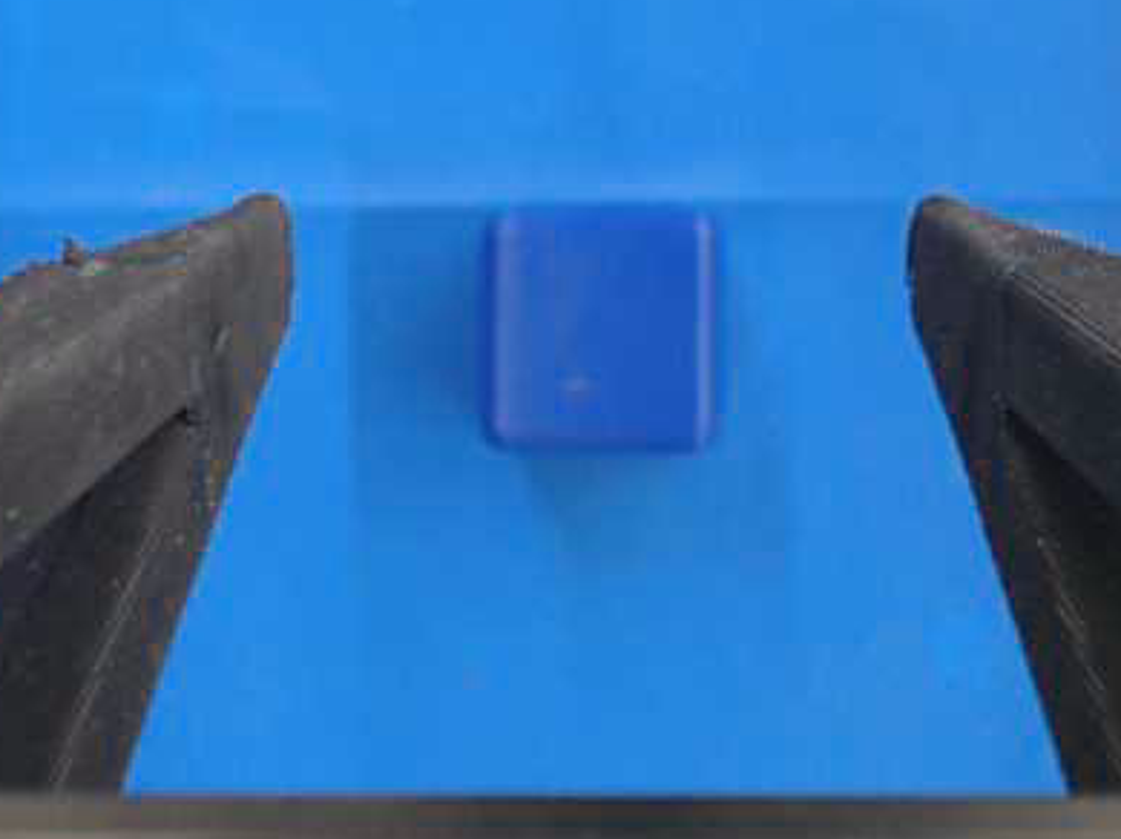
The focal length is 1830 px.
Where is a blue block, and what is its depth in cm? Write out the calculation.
Location: (596, 328)
Opposite edges: (599, 208), (599, 452)
Apparent size = 452 - 208 = 244 px
Actual size: about 4.1 cm
Depth = focal length * actual size / apparent size = 1830 * 4.1 / 244 = 30.7 cm
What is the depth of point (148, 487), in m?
0.140
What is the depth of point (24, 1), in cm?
36.0
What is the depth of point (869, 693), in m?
0.344
